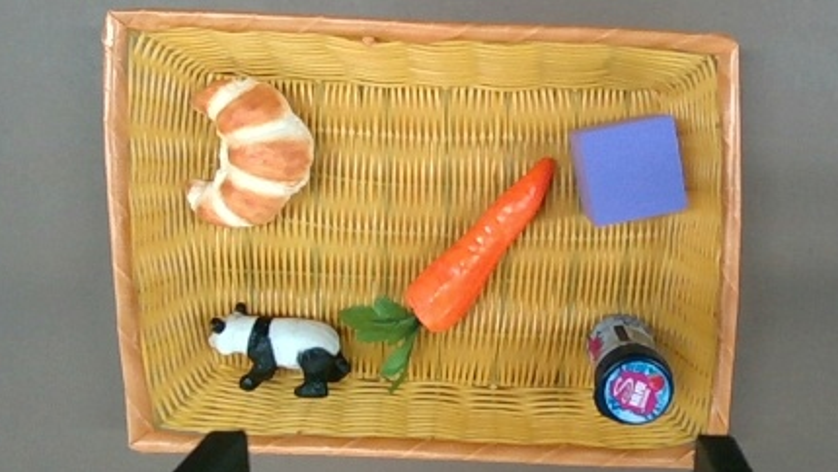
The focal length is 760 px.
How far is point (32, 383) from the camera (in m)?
0.544
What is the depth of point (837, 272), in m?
0.547
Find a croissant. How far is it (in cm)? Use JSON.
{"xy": [267, 141], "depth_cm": 47.9}
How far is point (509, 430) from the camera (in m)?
0.511
